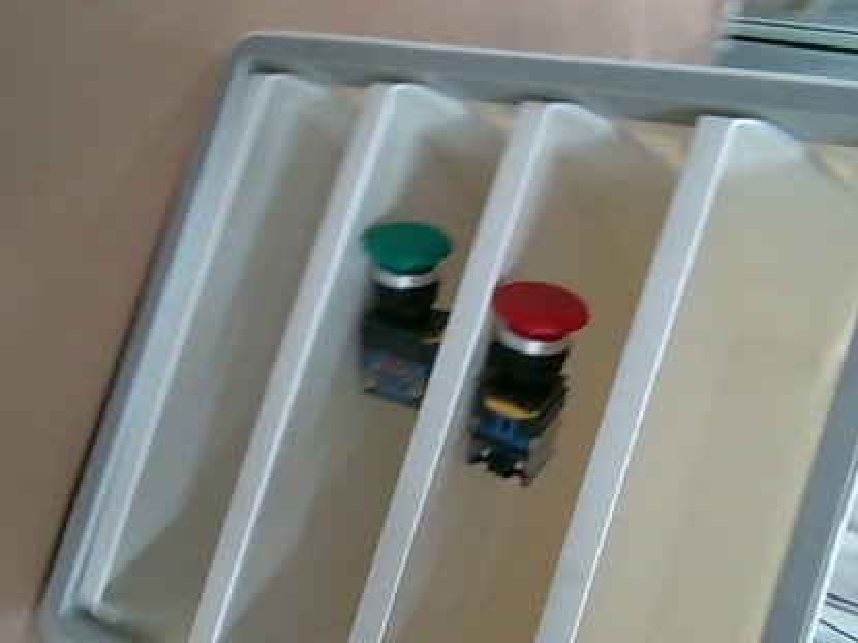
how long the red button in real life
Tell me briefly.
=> About 3.6 cm, I think.
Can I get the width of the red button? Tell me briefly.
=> 2.4 cm or so.
